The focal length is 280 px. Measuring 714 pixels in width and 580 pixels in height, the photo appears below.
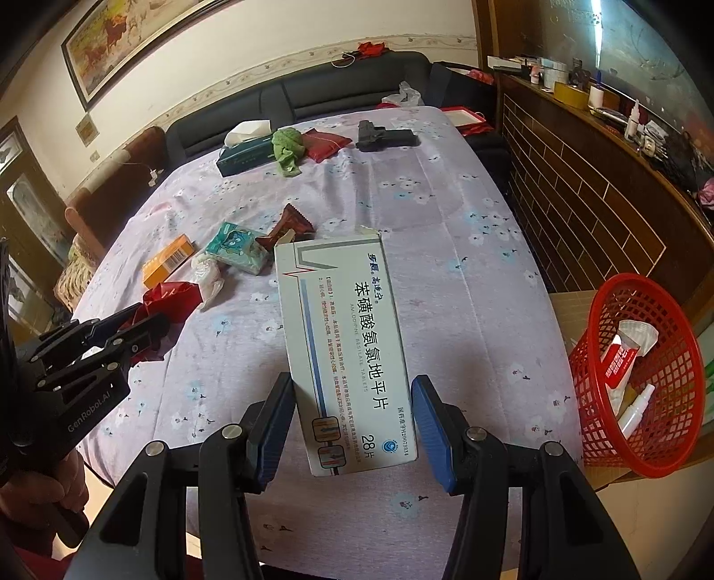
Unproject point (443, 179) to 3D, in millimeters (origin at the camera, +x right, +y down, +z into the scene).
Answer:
(136, -191, 361)

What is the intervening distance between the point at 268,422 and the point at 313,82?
1655 millimetres

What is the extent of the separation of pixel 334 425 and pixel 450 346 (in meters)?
0.148

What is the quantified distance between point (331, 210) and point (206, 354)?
246mm

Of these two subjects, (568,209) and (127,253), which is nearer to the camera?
(127,253)

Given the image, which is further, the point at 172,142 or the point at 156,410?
the point at 172,142

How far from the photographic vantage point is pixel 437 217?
317 mm

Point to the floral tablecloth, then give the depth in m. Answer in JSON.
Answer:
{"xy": [469, 268], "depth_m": 0.263}

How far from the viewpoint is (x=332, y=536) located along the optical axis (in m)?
0.151

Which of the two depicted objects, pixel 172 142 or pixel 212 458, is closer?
pixel 212 458

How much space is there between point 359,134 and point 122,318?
524 millimetres

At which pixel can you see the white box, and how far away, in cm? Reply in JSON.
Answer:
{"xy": [353, 353], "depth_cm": 11.4}

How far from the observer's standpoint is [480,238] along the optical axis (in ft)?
0.919

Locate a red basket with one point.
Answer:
(643,375)

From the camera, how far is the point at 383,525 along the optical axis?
151 mm

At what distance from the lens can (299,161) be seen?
0.484 metres

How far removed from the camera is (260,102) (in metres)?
1.201

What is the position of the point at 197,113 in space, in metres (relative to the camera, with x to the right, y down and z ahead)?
(-1.041, -1.305, 1.274)

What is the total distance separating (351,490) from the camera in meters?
0.172

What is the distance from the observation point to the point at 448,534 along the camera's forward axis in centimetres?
13.7
